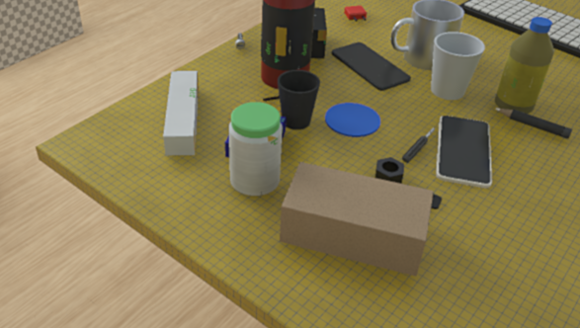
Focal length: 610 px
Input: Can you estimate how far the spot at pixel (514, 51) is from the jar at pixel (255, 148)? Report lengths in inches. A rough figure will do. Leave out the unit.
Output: 19
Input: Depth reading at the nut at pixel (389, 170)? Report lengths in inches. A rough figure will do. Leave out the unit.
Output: 36
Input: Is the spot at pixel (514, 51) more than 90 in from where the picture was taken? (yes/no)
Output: No.
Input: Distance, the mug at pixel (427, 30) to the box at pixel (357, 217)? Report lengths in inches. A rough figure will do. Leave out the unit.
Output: 19
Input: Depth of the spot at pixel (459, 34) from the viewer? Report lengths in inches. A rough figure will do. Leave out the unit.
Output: 41
